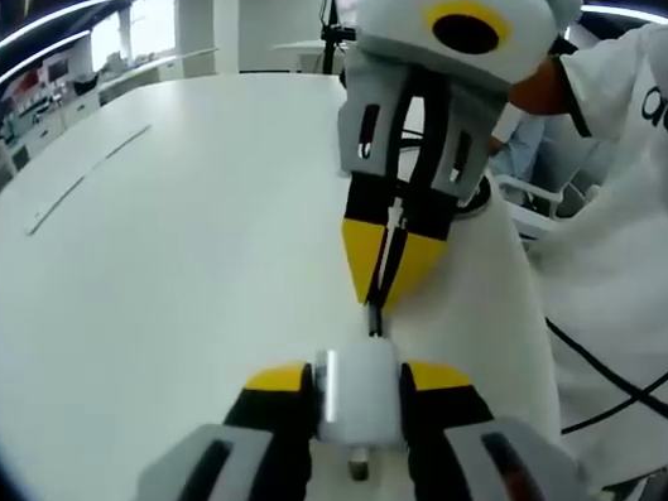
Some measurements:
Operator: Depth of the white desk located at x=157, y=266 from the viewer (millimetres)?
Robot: 166
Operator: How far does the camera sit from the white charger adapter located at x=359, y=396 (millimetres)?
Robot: 89
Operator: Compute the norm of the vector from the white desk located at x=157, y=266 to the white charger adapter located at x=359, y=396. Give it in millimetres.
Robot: 165
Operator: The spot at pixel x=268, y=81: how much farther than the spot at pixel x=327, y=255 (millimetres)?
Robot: 366
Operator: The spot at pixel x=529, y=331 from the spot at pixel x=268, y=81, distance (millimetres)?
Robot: 694
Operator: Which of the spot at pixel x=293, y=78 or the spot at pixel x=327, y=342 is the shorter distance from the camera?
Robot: spot at pixel x=327, y=342
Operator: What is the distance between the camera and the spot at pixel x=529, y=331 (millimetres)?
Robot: 142
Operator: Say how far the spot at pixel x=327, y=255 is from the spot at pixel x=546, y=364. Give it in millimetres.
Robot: 174
